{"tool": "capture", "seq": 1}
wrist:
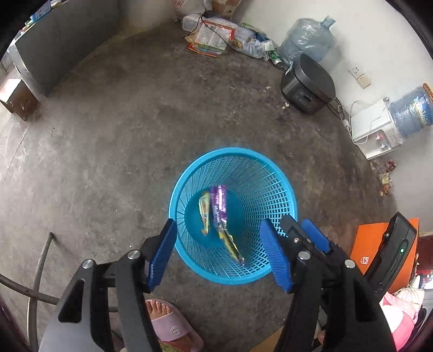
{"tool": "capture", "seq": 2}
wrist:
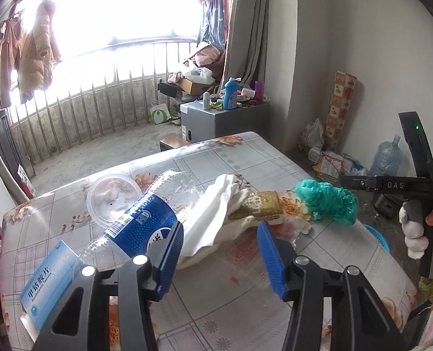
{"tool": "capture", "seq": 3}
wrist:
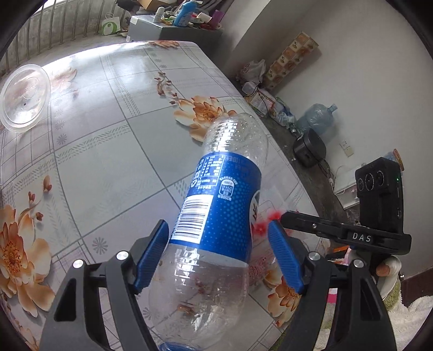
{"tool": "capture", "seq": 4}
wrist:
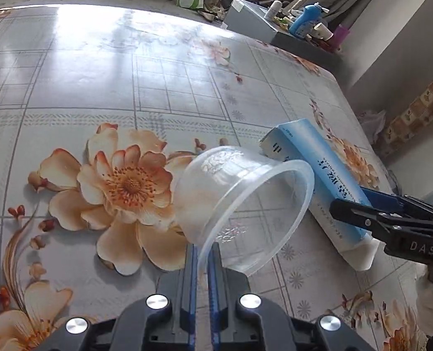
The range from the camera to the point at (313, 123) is 14 inches.
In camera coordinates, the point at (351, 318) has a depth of 8 inches.
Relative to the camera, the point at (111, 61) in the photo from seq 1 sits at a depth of 19 inches.
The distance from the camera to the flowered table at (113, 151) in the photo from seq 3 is 6 inches.
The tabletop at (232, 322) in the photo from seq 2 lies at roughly 6 inches from the camera.
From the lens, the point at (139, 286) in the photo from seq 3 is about 2 inches away.
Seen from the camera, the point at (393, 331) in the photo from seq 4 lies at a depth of 8 inches.
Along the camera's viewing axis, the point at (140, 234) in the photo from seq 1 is 16 inches out.
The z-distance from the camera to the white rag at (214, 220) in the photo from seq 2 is 7 inches.
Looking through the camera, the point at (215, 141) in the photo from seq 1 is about 21 inches away.
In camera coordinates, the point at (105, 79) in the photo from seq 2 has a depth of 59 inches.
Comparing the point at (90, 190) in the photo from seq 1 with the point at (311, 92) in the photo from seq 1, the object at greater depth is the point at (311, 92) in the photo from seq 1.
